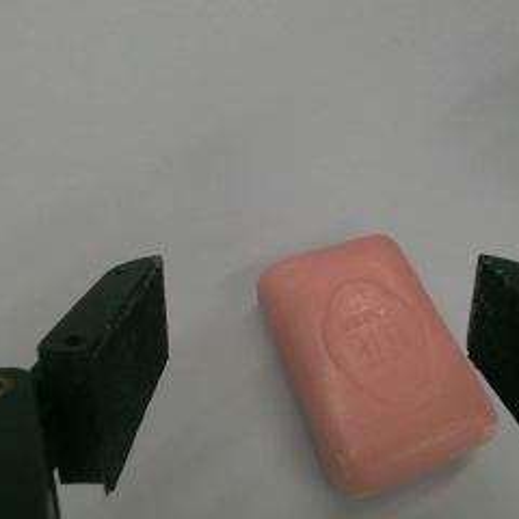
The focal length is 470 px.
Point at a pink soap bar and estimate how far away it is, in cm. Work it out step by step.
Position in the image: (377, 362)
Endpoints: (333, 247), (422, 472)
Size in pixels = √((422 − 333)² + (472 − 247)²) = 242 px
True size ≈ 7.4 cm
Distance from the camera = focal length × true size ÷ size in pixels = 470 × 7.4 ÷ 242 = 14.4 cm
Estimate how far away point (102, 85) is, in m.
0.235
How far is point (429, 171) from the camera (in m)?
0.218
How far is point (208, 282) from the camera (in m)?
0.183
